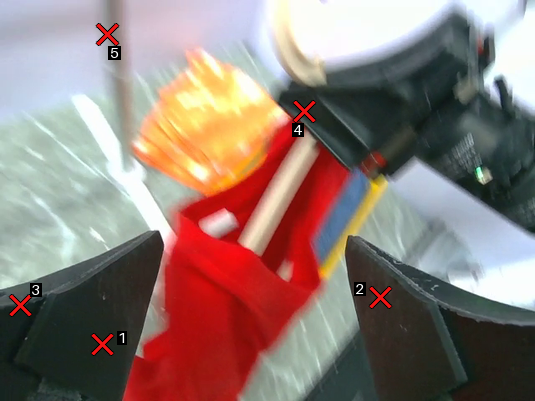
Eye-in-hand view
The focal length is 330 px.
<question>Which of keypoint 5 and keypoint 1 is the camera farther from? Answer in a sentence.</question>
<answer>Of keypoint 5 and keypoint 1, the camera is farther from keypoint 5.</answer>
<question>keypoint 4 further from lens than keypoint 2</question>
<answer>Yes</answer>
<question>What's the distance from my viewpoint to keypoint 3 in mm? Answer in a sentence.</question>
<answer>Relative to the camera, keypoint 3 sits at a depth of 65 millimeters.</answer>
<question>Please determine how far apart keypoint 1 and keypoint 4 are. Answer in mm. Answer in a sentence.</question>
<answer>The segment joining keypoint 1 and keypoint 4 has a length of 192 millimeters.</answer>
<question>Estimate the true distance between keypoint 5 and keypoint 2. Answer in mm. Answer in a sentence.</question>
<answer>The estimated distance from keypoint 2 to keypoint 5 is 393 millimeters.</answer>
